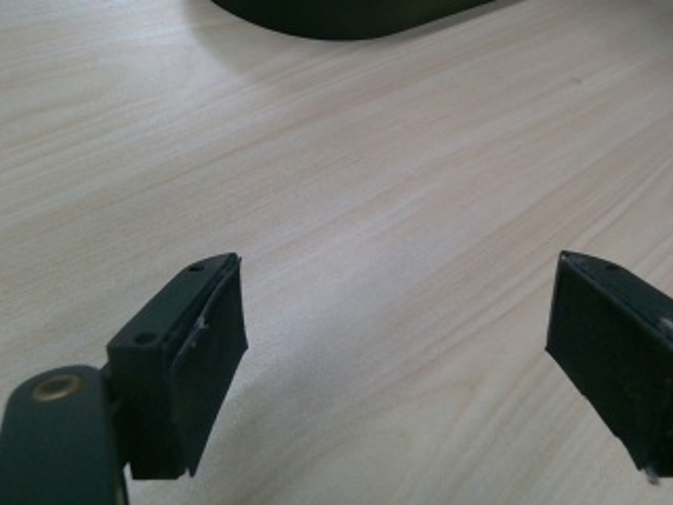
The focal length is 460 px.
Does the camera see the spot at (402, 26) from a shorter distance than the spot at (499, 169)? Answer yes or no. no
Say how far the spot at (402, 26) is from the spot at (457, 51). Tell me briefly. Just about 31 millimetres.
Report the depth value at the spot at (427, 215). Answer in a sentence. It's 179 millimetres away.
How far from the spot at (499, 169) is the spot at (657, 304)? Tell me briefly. Estimated: 133 millimetres.
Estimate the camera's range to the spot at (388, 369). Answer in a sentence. It's roughly 146 millimetres from the lens.
